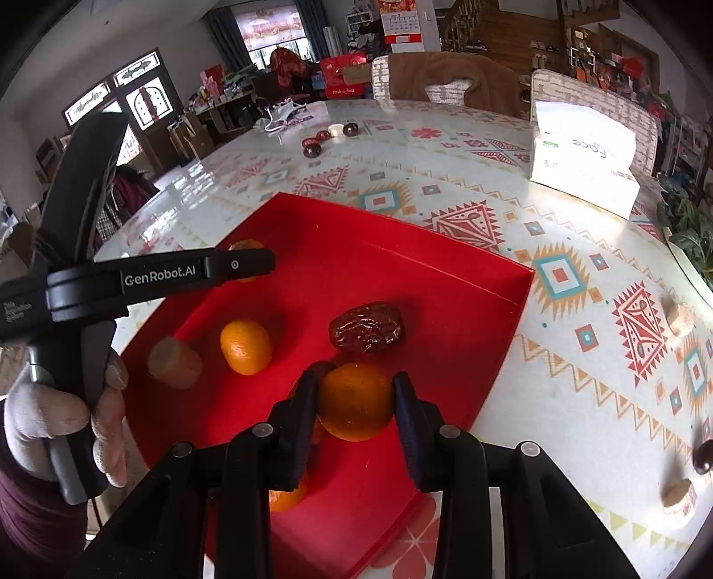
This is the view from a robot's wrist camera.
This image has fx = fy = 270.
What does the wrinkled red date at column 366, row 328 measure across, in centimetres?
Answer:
around 2.8 cm
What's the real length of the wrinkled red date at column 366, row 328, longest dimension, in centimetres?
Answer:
around 4.3 cm
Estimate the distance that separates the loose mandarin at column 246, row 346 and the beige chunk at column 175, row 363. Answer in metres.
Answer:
around 0.062 m
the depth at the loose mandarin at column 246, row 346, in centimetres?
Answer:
around 15.2 cm
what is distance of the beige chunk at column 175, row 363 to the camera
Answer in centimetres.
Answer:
around 15.7 cm
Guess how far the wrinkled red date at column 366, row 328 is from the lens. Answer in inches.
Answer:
around 6.0 in
